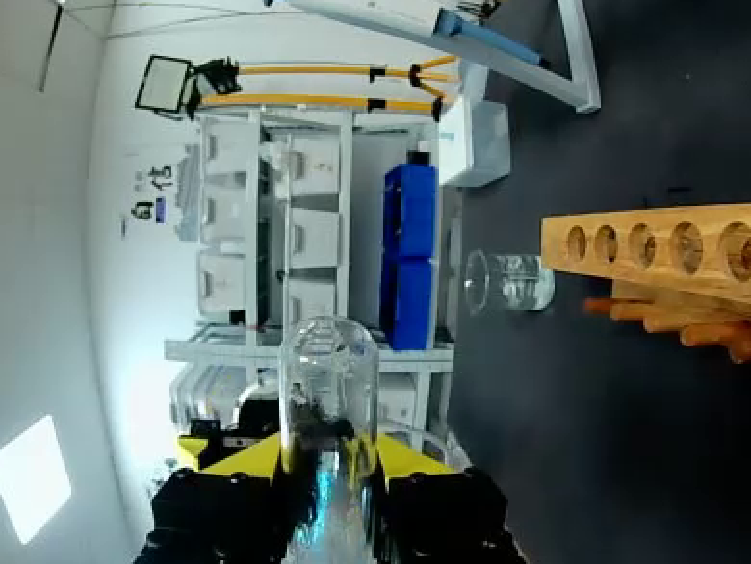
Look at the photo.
**Question:** How much is the width of the white box @ (312, 230) in metres?
**Answer:** 0.22 m

